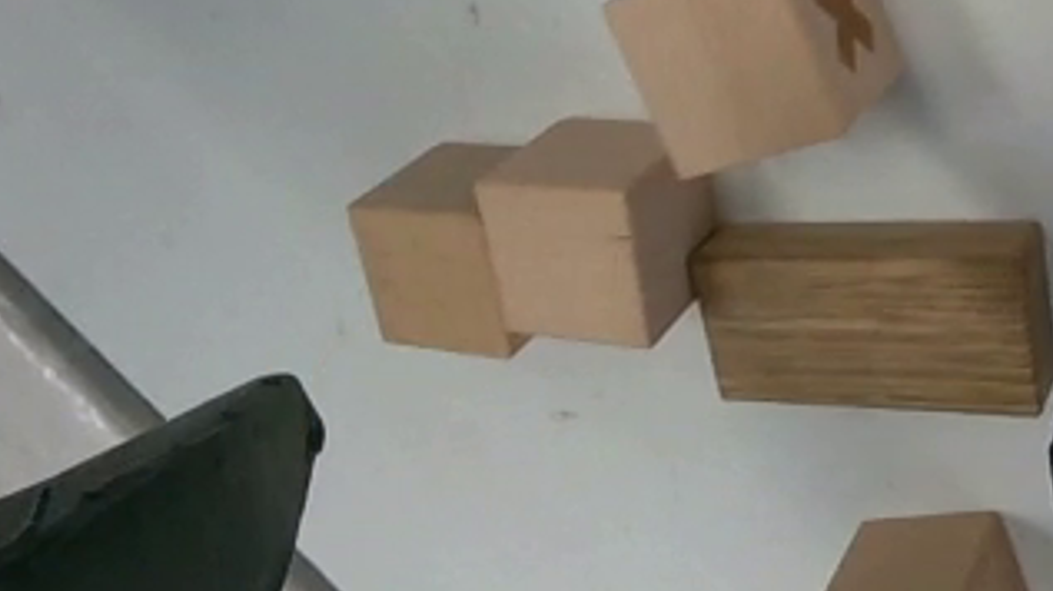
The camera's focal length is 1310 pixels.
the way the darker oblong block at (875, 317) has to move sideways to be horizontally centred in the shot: left.
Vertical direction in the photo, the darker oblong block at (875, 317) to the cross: up.
